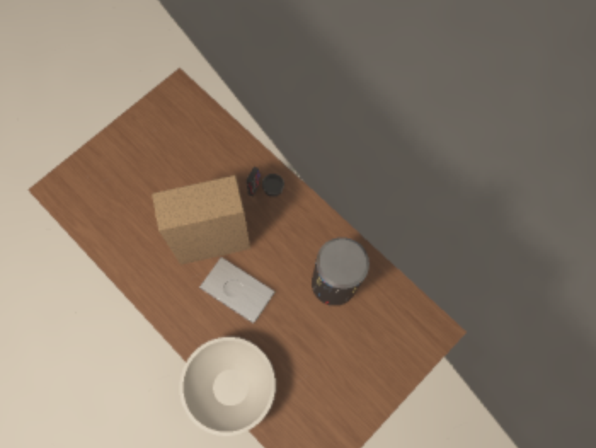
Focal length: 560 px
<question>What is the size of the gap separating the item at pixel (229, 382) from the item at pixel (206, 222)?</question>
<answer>126 millimeters</answer>
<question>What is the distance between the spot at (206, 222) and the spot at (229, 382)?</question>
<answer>234 millimeters</answer>
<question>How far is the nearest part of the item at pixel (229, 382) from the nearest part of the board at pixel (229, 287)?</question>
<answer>46 millimeters</answer>
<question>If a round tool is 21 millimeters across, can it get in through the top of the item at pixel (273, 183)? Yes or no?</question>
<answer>Yes</answer>
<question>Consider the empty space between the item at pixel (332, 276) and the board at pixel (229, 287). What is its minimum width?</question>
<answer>53 millimeters</answer>
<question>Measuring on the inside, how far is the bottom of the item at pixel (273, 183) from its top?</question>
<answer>12 millimeters</answer>
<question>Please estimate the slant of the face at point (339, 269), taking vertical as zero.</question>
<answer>90 degrees</answer>
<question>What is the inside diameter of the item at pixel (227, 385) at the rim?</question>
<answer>113 millimeters</answer>
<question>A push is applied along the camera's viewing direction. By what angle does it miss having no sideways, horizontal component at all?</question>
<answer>19 degrees</answer>
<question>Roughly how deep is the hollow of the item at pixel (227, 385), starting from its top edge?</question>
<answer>52 millimeters</answer>
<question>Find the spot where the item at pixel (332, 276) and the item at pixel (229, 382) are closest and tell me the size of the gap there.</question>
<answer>111 millimeters</answer>
